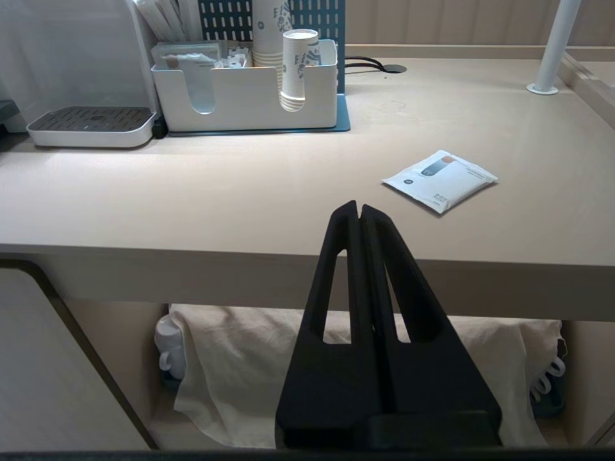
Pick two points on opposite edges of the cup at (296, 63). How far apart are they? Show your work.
Real size ≈ 5.7 cm
Endpoints: (283, 63), (320, 64)
Size in pixels = √((320 - 283)² + (64 - 63)²) = 37 px
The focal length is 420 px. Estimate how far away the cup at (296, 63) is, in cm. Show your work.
Distance from the camera = focal length · real size / size in pixels = 420 · 5.7 / 37 = 64.7 cm
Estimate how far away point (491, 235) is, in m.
0.468
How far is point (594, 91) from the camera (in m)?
0.734
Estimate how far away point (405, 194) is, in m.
0.532
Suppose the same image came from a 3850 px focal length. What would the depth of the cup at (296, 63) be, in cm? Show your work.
Distance from the camera = focal length · real size / size in pixels = 3850 · 5.7 / 37 = 593.1 cm
